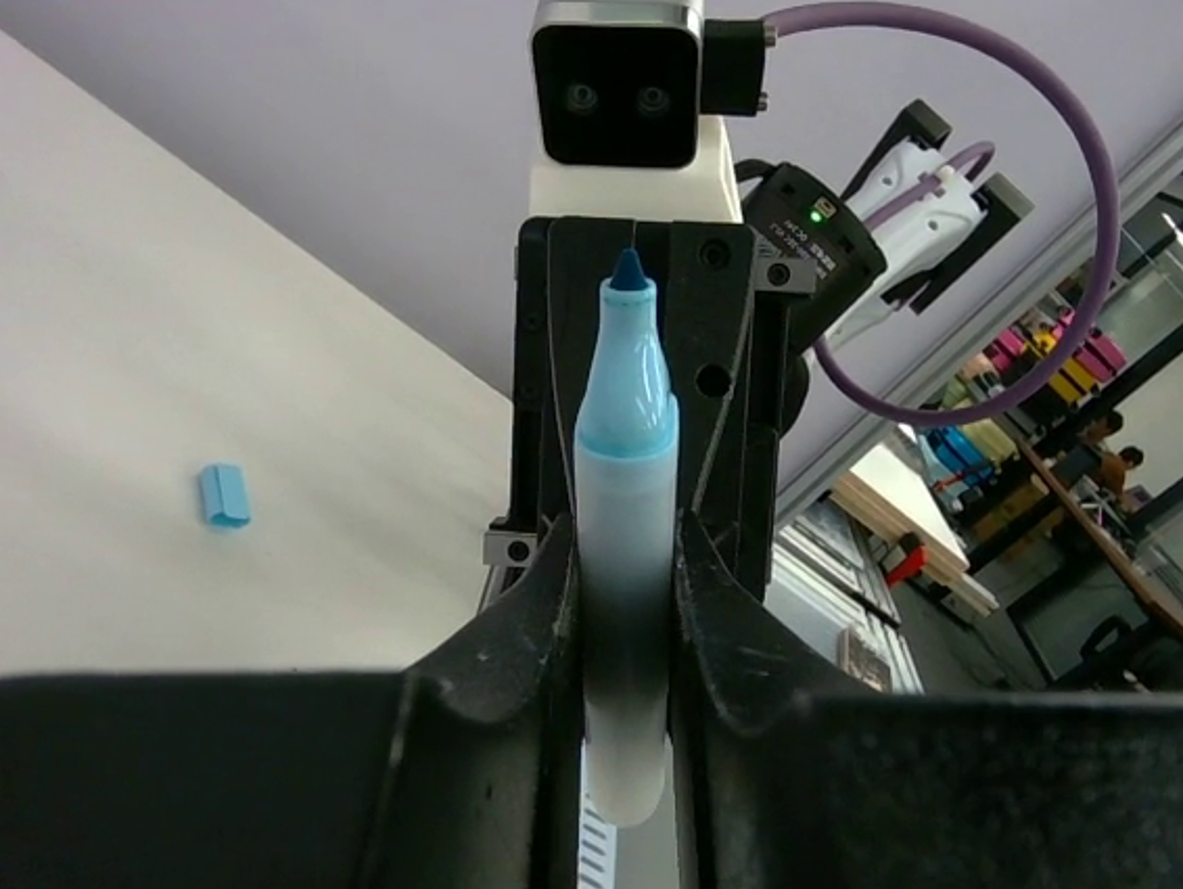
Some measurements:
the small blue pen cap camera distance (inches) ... 18.7
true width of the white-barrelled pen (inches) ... 0.5
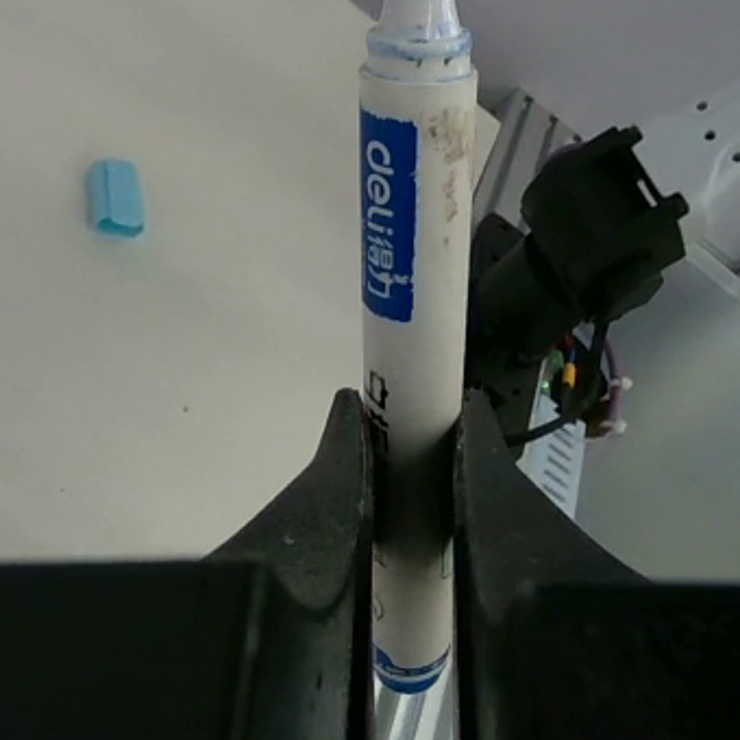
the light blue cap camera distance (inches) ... 16.4
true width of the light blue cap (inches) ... 1.0
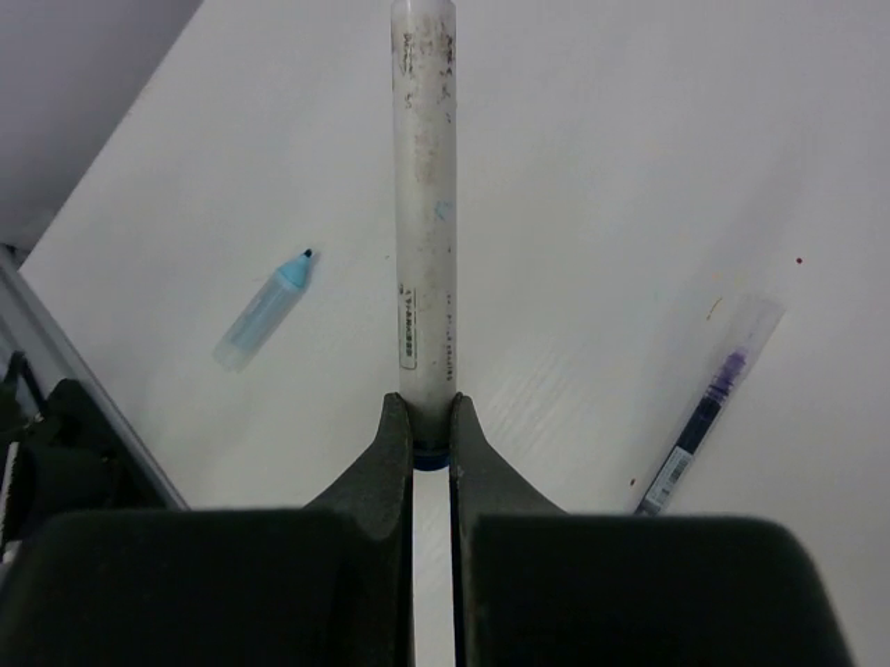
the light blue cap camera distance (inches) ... 14.8
